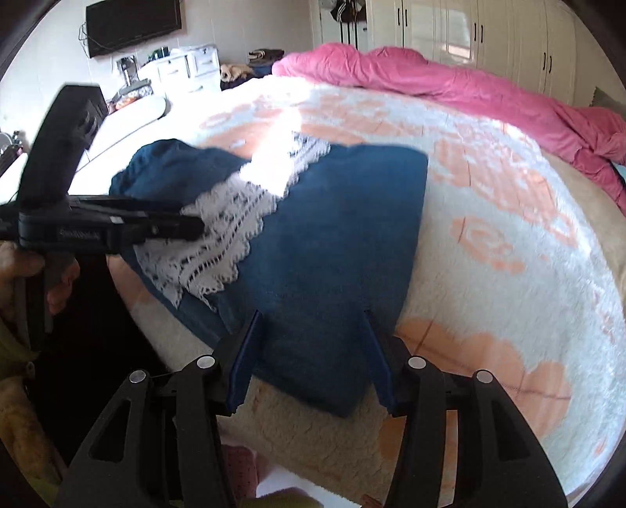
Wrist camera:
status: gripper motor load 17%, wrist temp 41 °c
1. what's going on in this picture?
black grippers are reaching toward a blue cloth item with white lace on a bed, with a tv and white cabinets in the background.
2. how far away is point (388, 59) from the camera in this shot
61.7 cm
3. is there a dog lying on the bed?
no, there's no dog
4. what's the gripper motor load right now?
17%
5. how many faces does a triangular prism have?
five faces
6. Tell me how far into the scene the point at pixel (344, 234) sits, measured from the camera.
15.4 cm
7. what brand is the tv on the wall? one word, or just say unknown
unknown
